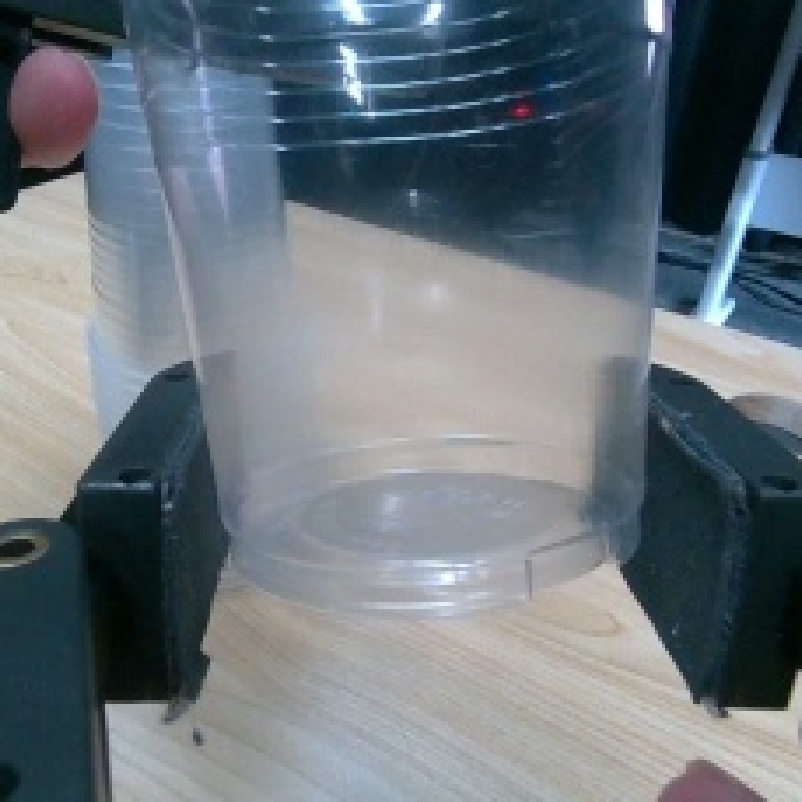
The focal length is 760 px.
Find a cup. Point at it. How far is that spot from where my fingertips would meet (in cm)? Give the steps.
Where the fingertips would meet: at (402, 425), depth ≈ 11.2 cm
Cup: at (401, 110), depth ≈ 6.2 cm
Ahead = object depth - fingertip depth = 6.2 - 11.2 = -5.0 cm
Right of the fingertips ≈ -0.4 cm
Down from the fingertips ≈ -2.8 cm
Straight-line distance = sqrt(ahead^2 + right^2 + down^2) = sqrt((-5.0)^2 + (-0.4)^2 + (-2.8)^2) = 5.7 cm
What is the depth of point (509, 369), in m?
0.070
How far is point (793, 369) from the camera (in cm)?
40.7
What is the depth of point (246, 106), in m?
0.064
